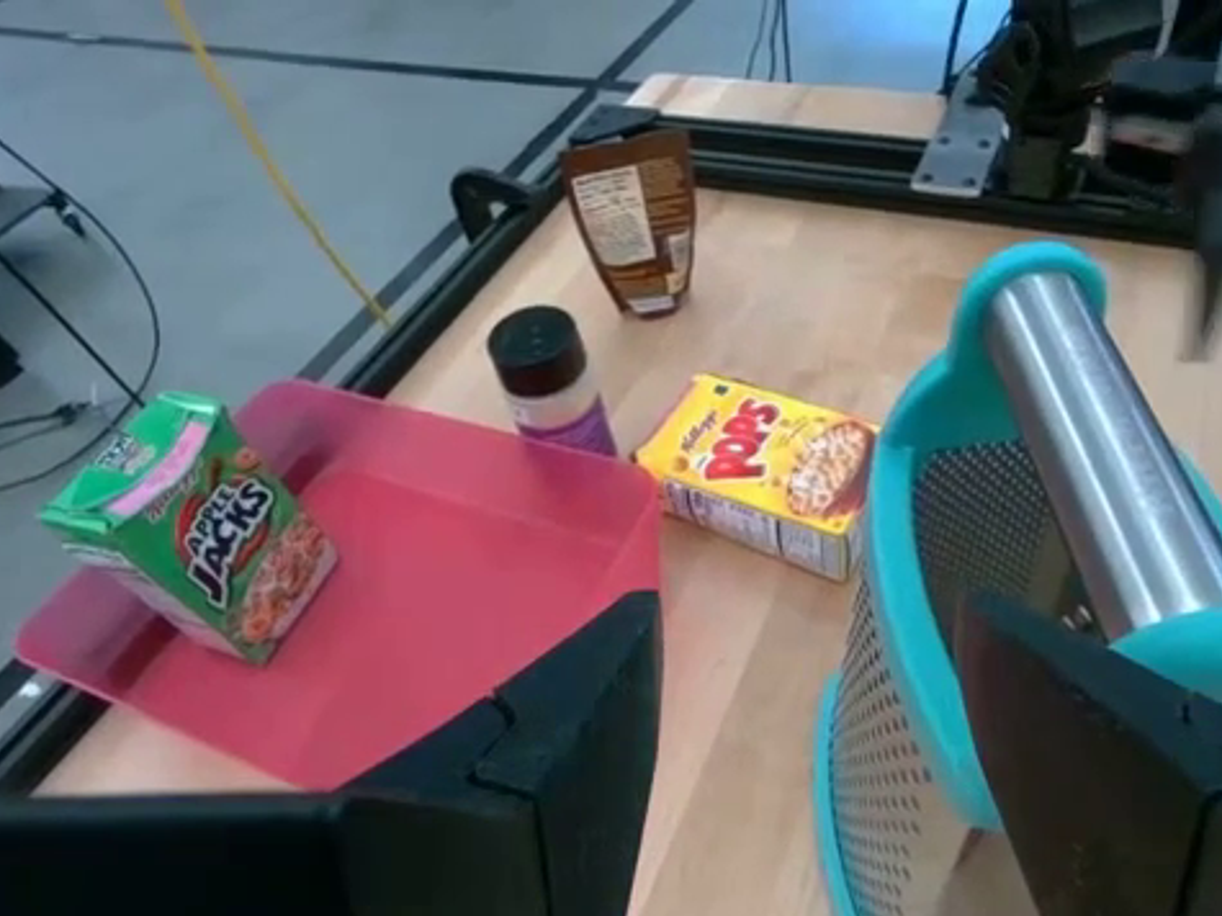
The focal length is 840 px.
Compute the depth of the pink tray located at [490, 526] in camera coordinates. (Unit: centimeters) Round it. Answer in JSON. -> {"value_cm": 47}
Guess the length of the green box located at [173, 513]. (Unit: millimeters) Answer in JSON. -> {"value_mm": 123}
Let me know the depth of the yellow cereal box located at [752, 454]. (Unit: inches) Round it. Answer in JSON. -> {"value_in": 17}
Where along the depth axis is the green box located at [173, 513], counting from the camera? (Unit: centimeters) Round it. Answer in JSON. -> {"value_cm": 36}
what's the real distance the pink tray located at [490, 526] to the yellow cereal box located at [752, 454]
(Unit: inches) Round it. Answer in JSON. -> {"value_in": 6}
